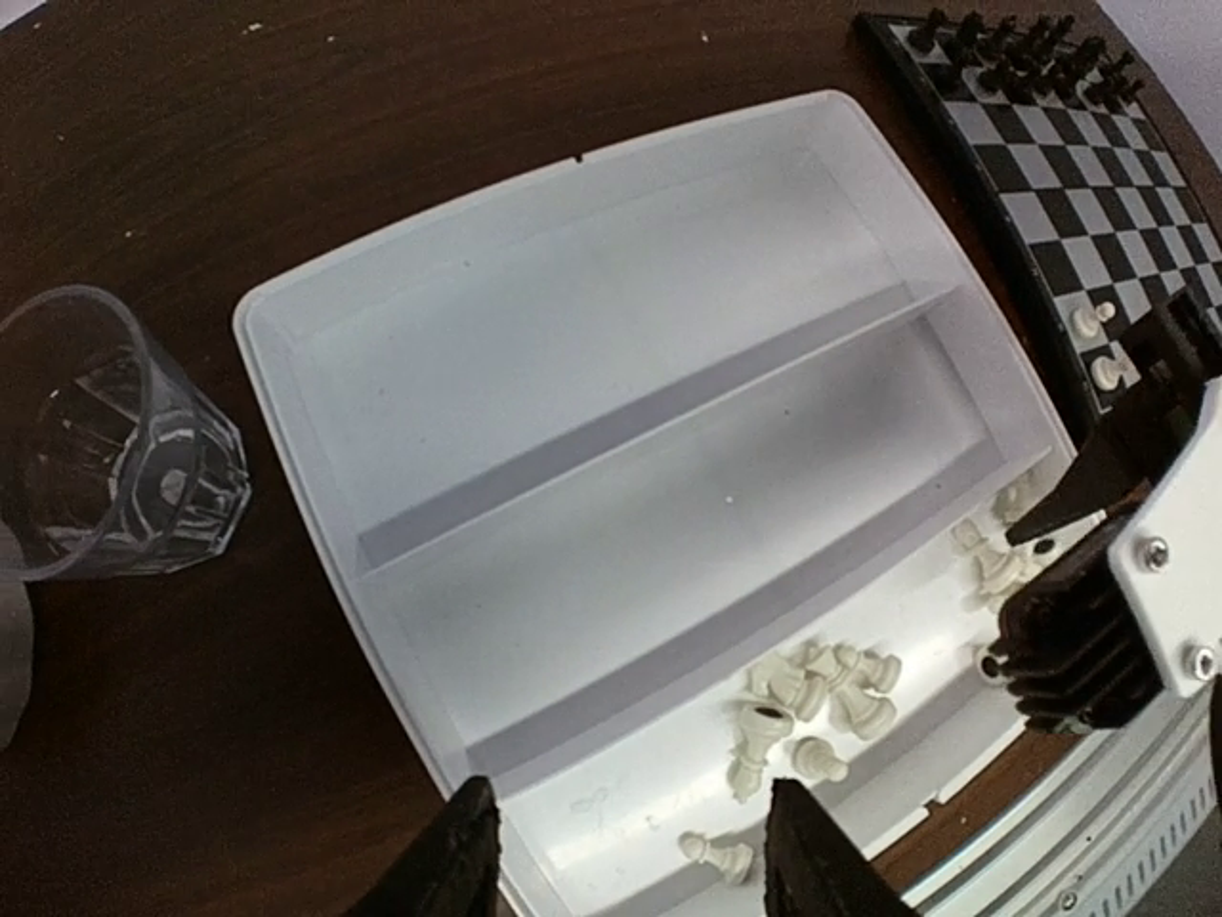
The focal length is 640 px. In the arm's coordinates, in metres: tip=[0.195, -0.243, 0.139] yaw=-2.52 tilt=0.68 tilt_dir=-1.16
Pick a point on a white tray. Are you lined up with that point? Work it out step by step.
White tray: pixel (652, 411)
Spot straight below the gripper: (575, 713)
Offset right in the picture ≈ 0.026 m
Offset up in the picture ≈ 0.109 m
Picture right, in the arm's axes = (cos(yaw), sin(yaw)) = (cos(-2.52), sin(-2.52)) = (-0.813, -0.582)
Picture up, in the arm's axes = (-sin(yaw), cos(yaw)) = (0.582, -0.813)
Move = offset right * picture right + offset up * picture up = 0.026 * (-0.813, -0.582) + 0.109 * (0.582, -0.813) = (0.042, -0.104) m
Goal = tip + move = (0.195, -0.243) + (0.042, -0.104) = (0.237, -0.347) m
Distance to move = sqrt(0.042^2 + (-0.104)^2) = 0.112 m
Lined up (within 0.02 m)? 0.112 >= 0.02, so no
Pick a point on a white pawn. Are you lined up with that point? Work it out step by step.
White pawn: pixel (728, 858)
Spot straight below the gripper: (575, 713)
Offset right in the picture ≈ 0.054 m
Offset up in the picture ≈ -0.056 m
Picture right, in the arm's axes = (cos(yaw), sin(yaw)) = (cos(-2.52), sin(-2.52)) = (-0.813, -0.582)
Picture up, in the arm's axes = (-sin(yaw), cos(yaw)) = (0.582, -0.813)
Move = offset right * picture right + offset up * picture up = 0.054 * (-0.813, -0.582) + (-0.056) * (0.582, -0.813) = (-0.076, 0.014) m
Goal = tip + move = (0.195, -0.243) + (-0.076, 0.014) = (0.119, -0.229) m
Distance to move = sqrt((-0.076)^2 + 0.014^2) = 0.077 m
Lined up (within 0.02 m)? 0.077 >= 0.02, so no
